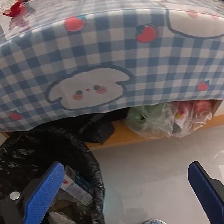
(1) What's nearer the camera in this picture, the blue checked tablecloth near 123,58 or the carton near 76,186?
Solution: the blue checked tablecloth
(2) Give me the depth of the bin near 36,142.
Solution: around 32.3 cm
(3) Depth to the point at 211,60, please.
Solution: around 18.3 cm
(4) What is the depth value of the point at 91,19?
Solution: around 13.8 cm
